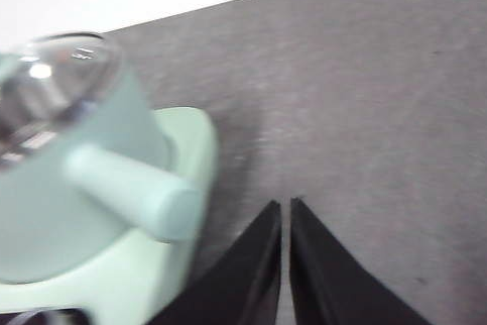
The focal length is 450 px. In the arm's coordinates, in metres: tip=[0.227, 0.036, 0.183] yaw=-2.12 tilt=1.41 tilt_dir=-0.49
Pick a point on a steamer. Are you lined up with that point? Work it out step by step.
Steamer: at (44, 189)
Going straight down, the gripper lands: below the picture
Error right in the picture ≈ -0.150 m
Error up in the picture ≈ 0.100 m
Picture right, in the arm's axes = (cos(yaw), sin(yaw)) = (cos(-2.12), sin(-2.12)) = (-0.522, -0.853)
Picture up, in the arm's axes = (-sin(yaw), cos(yaw)) = (0.853, -0.522)
Move = error right × picture right + error up × picture up = -0.150 × (-0.522, -0.853) + 0.100 × (0.853, -0.522) = (0.164, 0.076) m
New position = tip + move = (0.227, 0.036) + (0.164, 0.076) = (0.391, 0.112) m
Length of the move = √(0.164² + 0.076²) = 0.181 m
Lined up (within 0.02 m)? 0.181 ≥ 0.02, so no
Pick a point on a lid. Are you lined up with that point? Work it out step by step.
Lid: at (34, 89)
Going straight down, the gripper lands: below the picture
Error right in the picture ≈ -0.168 m
Error up in the picture ≈ 0.163 m
Picture right, in the arm's axes = (cos(yaw), sin(yaw)) = (cos(-2.12), sin(-2.12)) = (-0.522, -0.853)
Picture up, in the arm's axes = (-sin(yaw), cos(yaw)) = (0.853, -0.522)
Move = error right × picture right + error up × picture up = -0.168 × (-0.522, -0.853) + 0.163 × (0.853, -0.522) = (0.227, 0.058) m
New position = tip + move = (0.227, 0.036) + (0.227, 0.058) = (0.454, 0.094) m
Length of the move = √(0.227² + 0.058²) = 0.234 m
Lined up (within 0.02 m)? 0.234 ≥ 0.02, so no
